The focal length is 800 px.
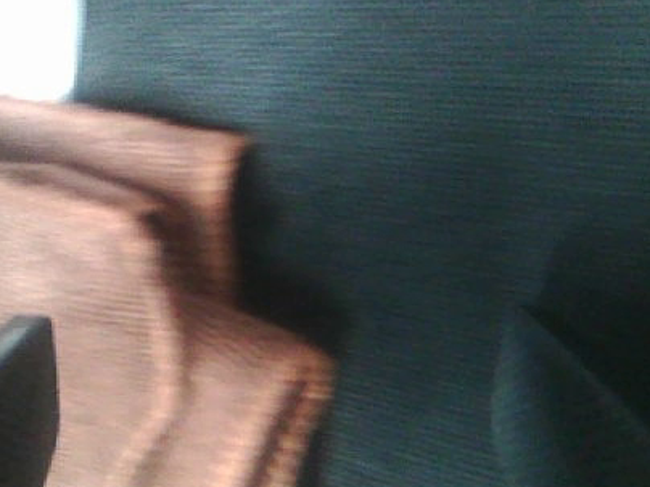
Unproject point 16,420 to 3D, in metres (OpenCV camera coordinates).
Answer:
(-0.039, 0.022, 0.102)

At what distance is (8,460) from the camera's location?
100 mm

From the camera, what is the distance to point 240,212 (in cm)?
15.8

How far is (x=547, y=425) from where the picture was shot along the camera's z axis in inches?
4.18

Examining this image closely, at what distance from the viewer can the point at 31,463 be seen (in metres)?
0.109

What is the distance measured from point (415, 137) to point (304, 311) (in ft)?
0.129

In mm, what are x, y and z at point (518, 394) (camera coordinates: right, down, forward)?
(26, 20, 115)

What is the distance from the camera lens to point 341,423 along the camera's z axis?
0.154 meters

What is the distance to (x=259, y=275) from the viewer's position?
15.8 centimetres

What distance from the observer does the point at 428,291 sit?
0.143 meters

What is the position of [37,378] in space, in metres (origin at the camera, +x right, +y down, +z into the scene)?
(-0.039, 0.018, 0.109)

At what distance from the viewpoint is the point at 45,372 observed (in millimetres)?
113

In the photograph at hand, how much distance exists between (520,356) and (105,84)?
0.349 feet

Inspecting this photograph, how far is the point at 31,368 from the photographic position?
107mm
